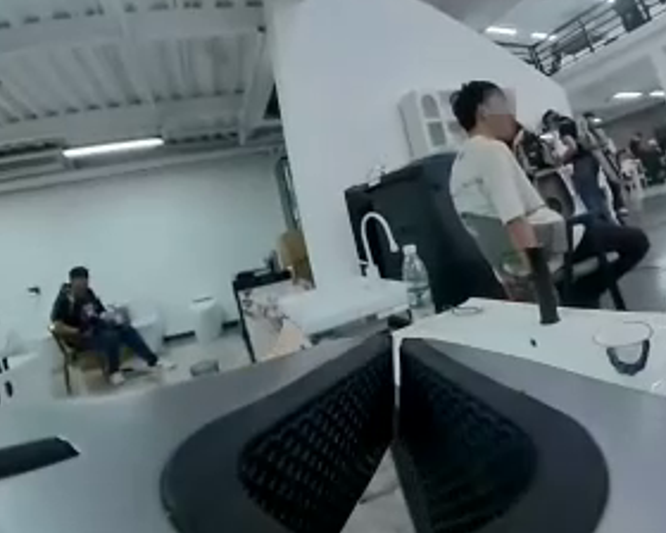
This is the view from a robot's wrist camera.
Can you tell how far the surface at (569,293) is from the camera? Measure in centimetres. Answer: The surface at (569,293) sits 112.9 cm from the camera.
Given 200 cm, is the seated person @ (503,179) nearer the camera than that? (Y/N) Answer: Y
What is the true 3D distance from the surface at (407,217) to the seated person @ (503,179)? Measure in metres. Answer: The real-world distance between the surface at (407,217) and the seated person @ (503,179) is approximately 0.753 m.
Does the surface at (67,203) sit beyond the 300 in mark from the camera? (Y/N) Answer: N
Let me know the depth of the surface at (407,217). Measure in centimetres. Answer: The surface at (407,217) lies at roughly 181.8 cm from the camera.
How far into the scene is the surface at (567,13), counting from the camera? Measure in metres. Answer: The surface at (567,13) sits 4.630 m from the camera.
